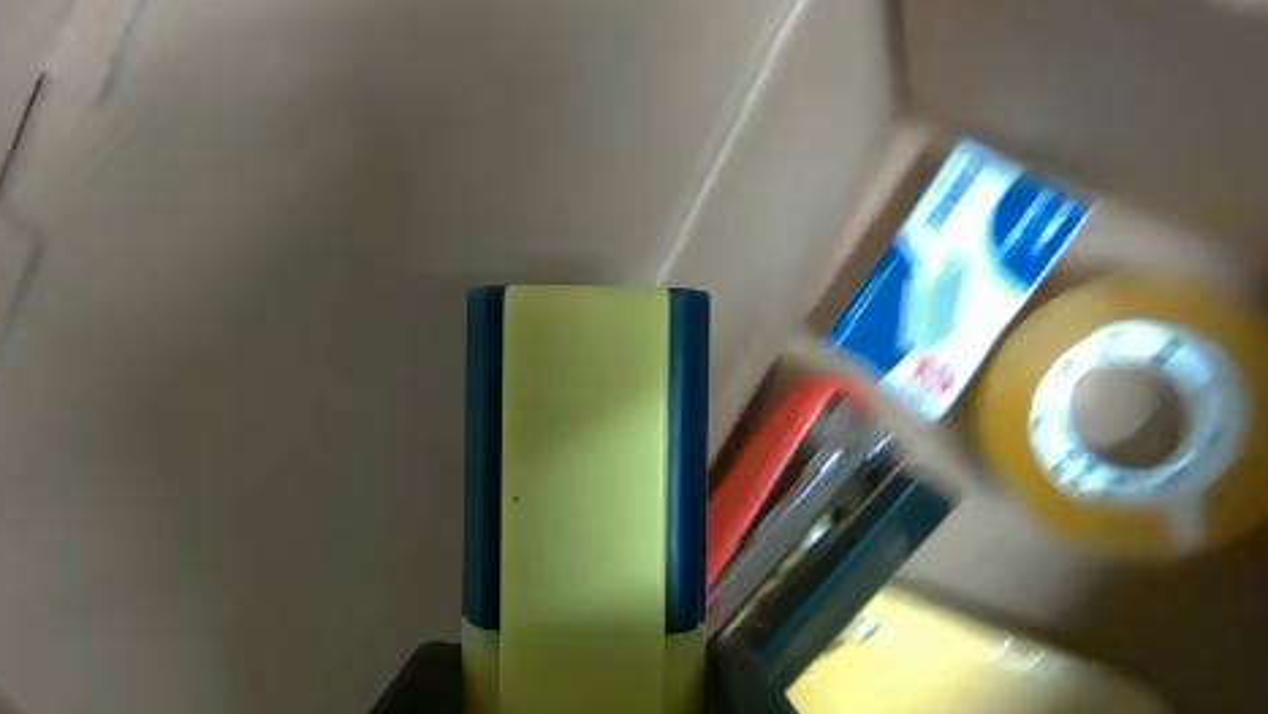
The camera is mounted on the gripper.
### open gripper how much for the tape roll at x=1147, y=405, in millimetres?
59 millimetres

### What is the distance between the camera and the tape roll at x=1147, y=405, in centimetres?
17.9 centimetres

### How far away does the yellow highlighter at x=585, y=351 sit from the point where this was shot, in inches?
3.1 inches

